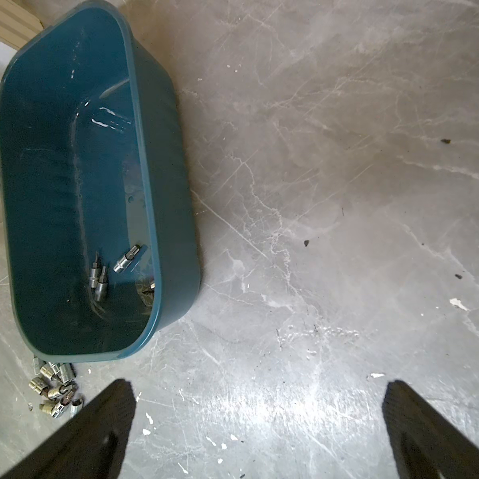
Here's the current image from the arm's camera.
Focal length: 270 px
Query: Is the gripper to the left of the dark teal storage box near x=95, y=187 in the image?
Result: no
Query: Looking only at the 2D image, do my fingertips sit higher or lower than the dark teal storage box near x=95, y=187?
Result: lower
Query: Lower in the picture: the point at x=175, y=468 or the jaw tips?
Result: the point at x=175, y=468
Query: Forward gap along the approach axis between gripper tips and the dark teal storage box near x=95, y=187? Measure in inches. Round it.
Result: approximately 8 in
